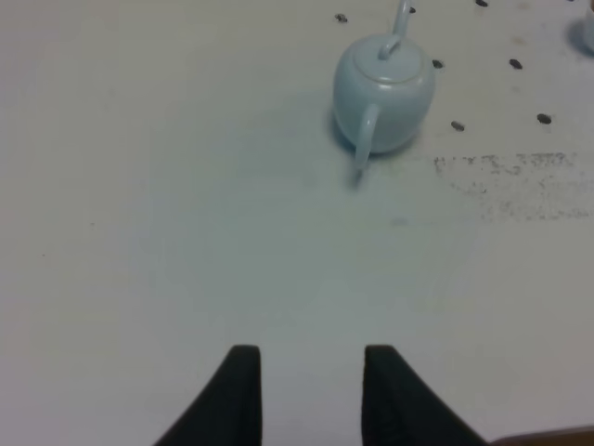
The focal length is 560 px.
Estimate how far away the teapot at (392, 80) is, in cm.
36.1
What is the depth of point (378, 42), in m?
0.369
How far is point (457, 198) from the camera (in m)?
0.390
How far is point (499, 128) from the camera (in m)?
0.424
